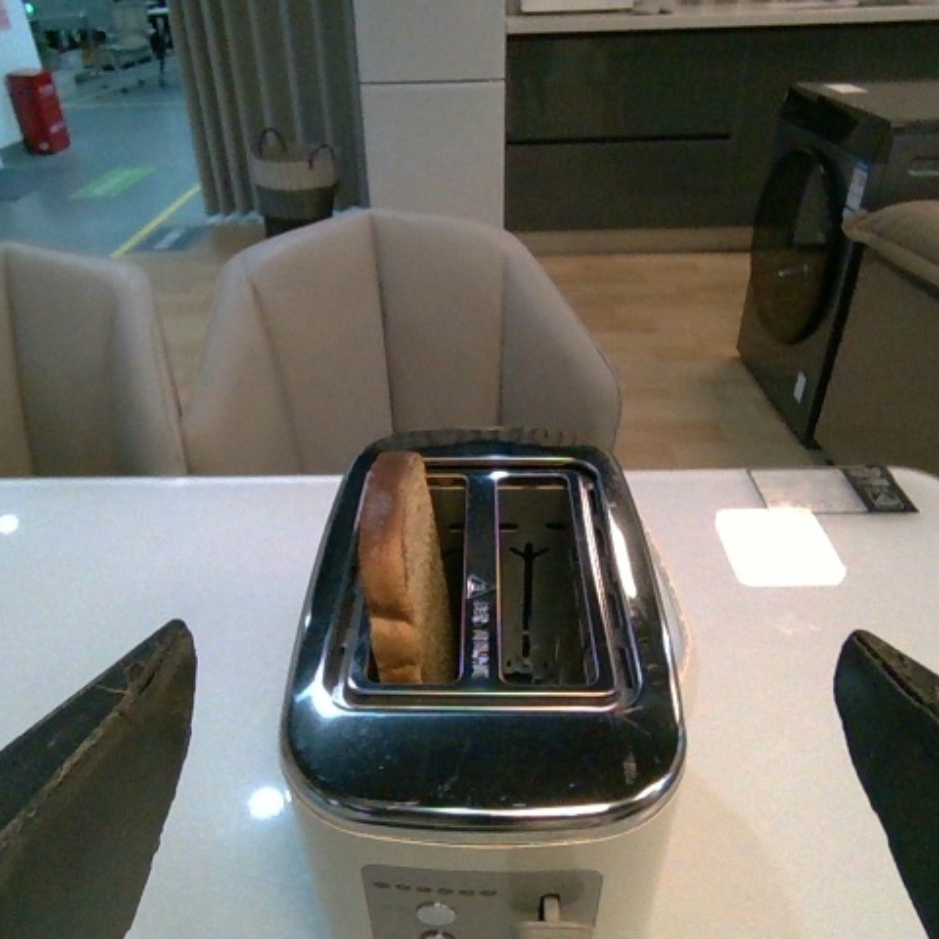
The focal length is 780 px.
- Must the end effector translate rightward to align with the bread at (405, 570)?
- Nope
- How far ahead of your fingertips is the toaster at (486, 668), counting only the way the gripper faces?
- Approx. 15.1cm
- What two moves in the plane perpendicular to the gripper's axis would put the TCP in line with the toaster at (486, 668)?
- 0.6cm right, 14.7cm down
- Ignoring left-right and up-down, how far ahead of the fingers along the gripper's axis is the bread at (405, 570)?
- Approx. 17.7cm
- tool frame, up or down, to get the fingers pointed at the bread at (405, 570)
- Down
